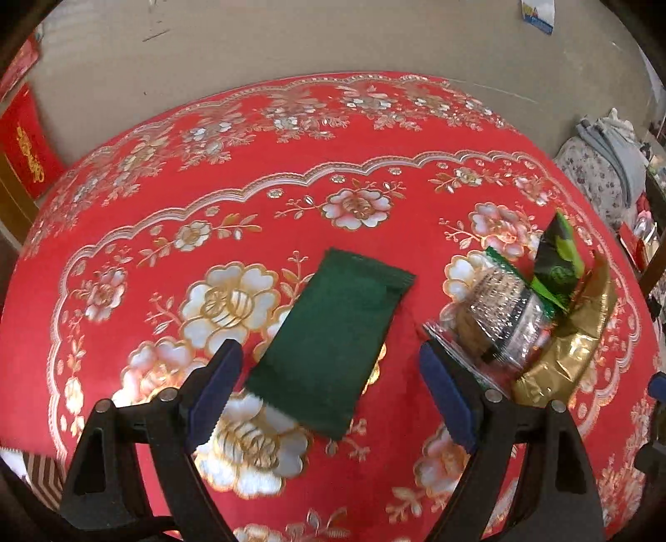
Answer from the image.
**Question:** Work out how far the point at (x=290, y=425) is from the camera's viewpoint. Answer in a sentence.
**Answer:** Measured from the camera, the point at (x=290, y=425) is 104 mm away.

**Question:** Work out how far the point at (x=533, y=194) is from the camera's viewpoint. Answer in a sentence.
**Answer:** Measured from the camera, the point at (x=533, y=194) is 194 mm away.

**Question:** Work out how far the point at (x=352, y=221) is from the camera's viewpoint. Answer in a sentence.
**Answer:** Measured from the camera, the point at (x=352, y=221) is 167 mm away.

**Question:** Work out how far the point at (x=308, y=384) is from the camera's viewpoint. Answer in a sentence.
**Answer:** Measured from the camera, the point at (x=308, y=384) is 111 mm away.

